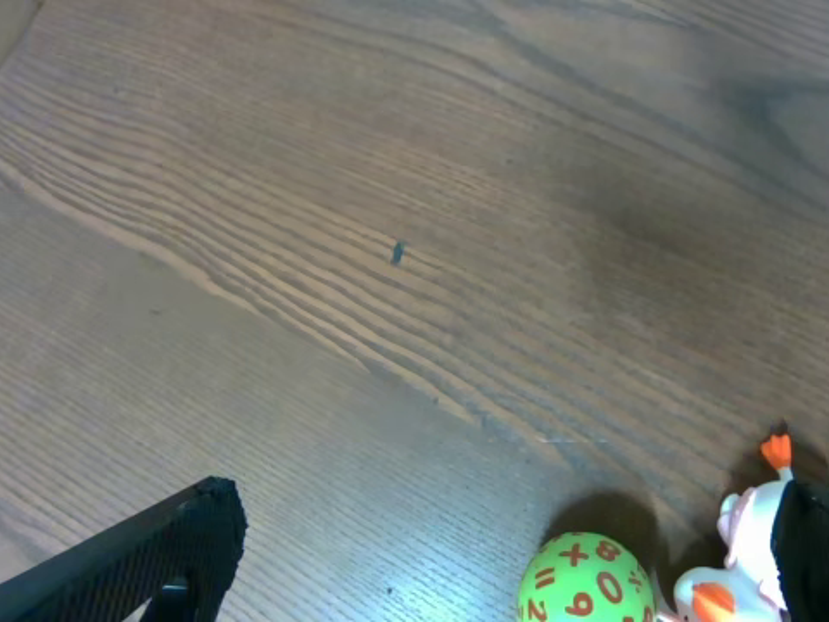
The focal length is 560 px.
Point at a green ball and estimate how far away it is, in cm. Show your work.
Pixel: (584, 584)
Edge pixels: (524, 577), (648, 577)
Span in pixels = 648 - 524 = 124 px
Physical span ~ 5.9 cm
Distance = focal length * physical span / span in pixels = 560 * 5.9 / 124 = 26.6 cm
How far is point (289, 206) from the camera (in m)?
0.374
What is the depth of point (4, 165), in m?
0.411
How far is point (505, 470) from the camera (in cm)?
32.1
